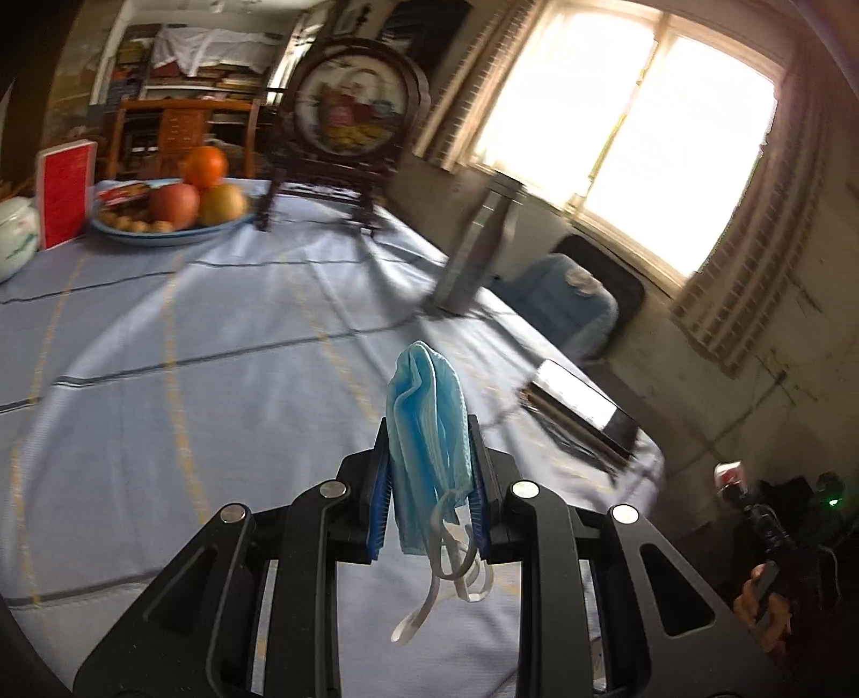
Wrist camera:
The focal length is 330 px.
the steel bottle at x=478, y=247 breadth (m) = 0.058
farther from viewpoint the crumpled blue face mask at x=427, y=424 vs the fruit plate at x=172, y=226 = fruit plate
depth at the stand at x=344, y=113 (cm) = 45.0
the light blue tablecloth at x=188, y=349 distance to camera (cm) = 23.5
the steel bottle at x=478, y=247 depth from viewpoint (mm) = 433
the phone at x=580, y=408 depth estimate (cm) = 37.1
